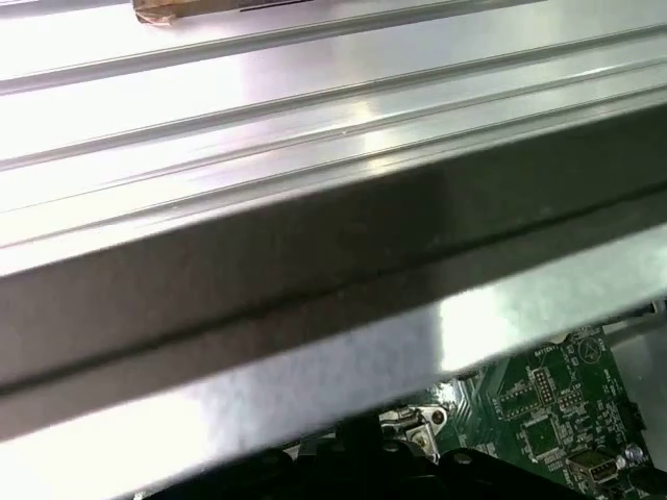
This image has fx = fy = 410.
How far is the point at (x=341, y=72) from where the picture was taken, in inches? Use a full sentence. The point at (x=341, y=72) has a depth from the camera of 8.7 in.
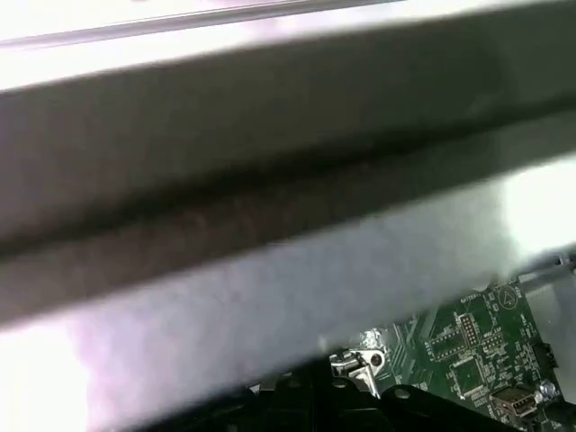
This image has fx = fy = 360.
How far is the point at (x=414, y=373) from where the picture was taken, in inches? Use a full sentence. The point at (x=414, y=373) has a depth from the camera of 7.0 in.
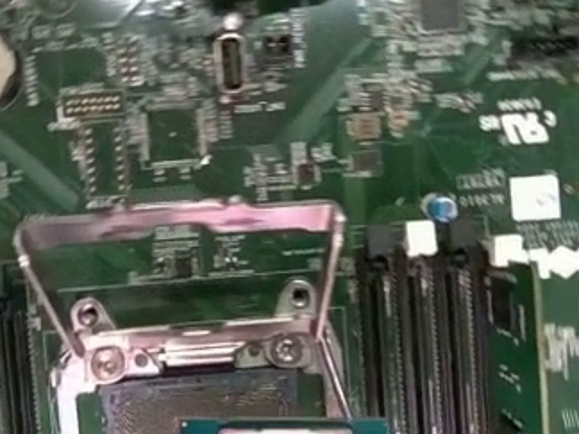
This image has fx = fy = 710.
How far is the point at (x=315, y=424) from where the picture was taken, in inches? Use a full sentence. The point at (x=315, y=424) has a depth from the camera of 6.2 in.
